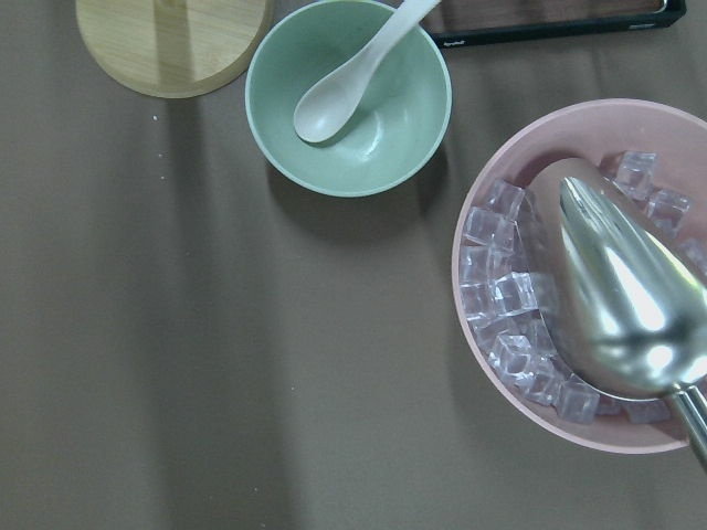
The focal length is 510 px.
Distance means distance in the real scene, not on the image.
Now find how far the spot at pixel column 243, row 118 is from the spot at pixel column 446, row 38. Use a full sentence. The distance separating the spot at pixel column 446, row 38 and the spot at pixel column 243, row 118 is roughly 16.8 centimetres.
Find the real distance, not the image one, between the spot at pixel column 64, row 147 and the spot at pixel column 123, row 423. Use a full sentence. A string stretched from the spot at pixel column 64, row 147 to the spot at pixel column 123, row 423 would measure 21.0 centimetres.
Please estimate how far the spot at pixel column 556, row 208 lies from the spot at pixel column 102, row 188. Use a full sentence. The estimated distance from the spot at pixel column 102, row 188 to the spot at pixel column 556, row 208 is 32.2 centimetres.
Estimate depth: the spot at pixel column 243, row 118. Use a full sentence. Measured from the camera, the spot at pixel column 243, row 118 is 39.1 centimetres away.
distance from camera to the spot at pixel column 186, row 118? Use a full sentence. The distance between the camera and the spot at pixel column 186, row 118 comes out to 39.0 centimetres.
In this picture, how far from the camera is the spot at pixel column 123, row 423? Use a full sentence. The spot at pixel column 123, row 423 appears at a camera distance of 36.5 centimetres.
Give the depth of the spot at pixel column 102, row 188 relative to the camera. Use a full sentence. The camera sees the spot at pixel column 102, row 188 at a depth of 38.2 centimetres.
